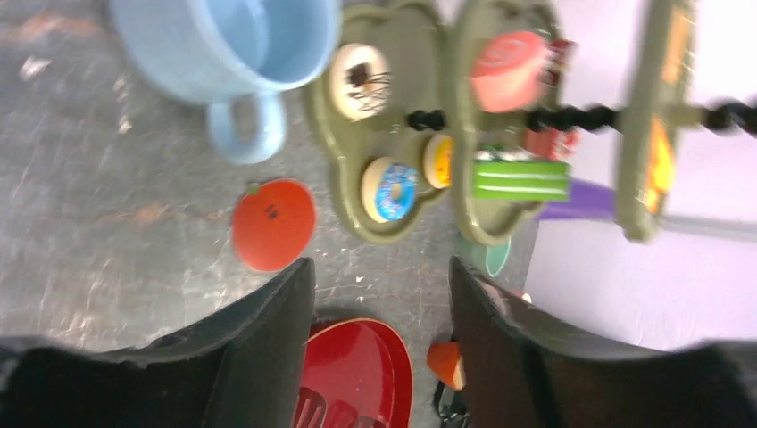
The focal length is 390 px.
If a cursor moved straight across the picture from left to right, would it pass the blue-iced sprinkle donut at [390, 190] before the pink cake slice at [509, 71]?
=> yes
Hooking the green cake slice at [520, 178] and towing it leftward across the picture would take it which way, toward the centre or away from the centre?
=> toward the centre
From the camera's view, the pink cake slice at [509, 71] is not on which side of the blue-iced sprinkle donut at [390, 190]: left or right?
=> left
